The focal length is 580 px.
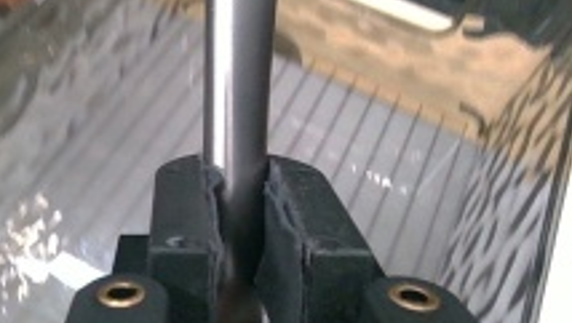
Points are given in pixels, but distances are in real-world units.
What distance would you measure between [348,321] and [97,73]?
19.6cm

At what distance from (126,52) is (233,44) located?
7.06 inches

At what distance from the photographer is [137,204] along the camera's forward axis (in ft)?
0.701

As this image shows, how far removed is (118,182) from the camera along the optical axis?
0.217 m

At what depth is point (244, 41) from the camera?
84mm

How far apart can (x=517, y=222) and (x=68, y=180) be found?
0.151m

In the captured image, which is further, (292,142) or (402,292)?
(292,142)

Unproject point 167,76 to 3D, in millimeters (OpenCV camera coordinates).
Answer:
(-53, -38, 252)

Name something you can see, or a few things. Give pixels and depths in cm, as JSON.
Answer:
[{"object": "steel handle", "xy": [241, 1], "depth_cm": 8.3}]

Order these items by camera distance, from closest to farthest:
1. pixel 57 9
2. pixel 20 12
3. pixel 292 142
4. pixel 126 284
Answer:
1. pixel 126 284
2. pixel 20 12
3. pixel 57 9
4. pixel 292 142

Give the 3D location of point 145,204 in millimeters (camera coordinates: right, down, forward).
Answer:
(-53, 16, 215)

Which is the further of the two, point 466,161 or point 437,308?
point 466,161

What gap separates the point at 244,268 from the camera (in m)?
0.091

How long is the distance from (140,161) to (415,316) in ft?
0.566

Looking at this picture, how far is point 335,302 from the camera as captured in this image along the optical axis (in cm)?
7.5

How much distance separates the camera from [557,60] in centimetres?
22.6

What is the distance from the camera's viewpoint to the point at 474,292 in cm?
18.3

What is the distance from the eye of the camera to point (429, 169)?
253mm
